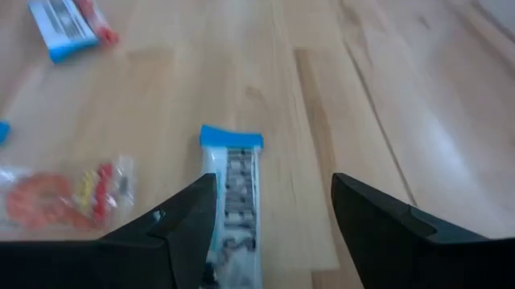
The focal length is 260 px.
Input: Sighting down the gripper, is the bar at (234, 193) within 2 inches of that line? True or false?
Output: true
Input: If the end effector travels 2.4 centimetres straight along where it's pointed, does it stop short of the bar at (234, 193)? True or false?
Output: false
